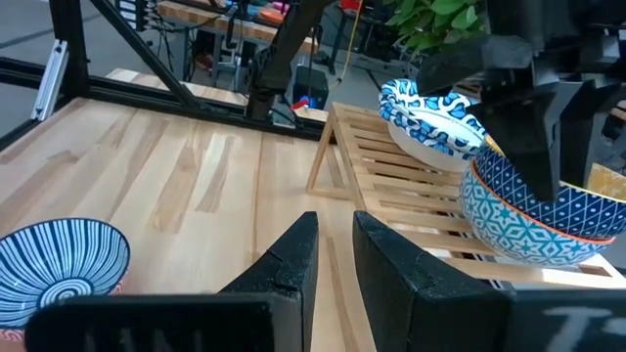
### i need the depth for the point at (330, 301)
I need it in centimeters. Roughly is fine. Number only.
40

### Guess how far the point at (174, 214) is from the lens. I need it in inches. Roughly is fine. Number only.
18

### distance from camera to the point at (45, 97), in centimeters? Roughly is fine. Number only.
56

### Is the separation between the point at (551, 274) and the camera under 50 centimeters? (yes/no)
Yes

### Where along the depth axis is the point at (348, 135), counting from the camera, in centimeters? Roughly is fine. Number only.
41

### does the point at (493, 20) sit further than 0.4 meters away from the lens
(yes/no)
No

